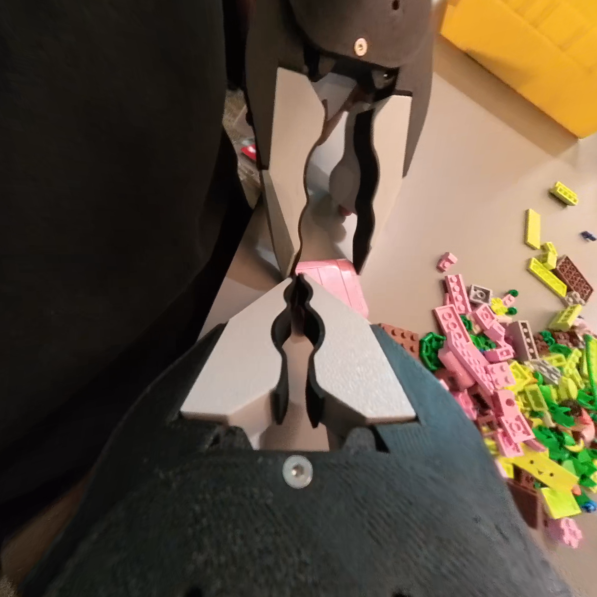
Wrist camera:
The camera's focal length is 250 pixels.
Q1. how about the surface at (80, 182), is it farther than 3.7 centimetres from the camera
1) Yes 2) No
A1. 1) Yes

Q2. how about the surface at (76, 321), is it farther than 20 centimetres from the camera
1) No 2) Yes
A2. 1) No

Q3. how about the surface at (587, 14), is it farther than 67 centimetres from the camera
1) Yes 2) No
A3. 2) No

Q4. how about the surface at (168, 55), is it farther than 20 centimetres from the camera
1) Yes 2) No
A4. 2) No

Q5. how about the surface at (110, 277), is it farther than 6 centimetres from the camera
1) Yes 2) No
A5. 1) Yes

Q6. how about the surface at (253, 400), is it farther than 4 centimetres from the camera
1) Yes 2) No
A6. 1) Yes

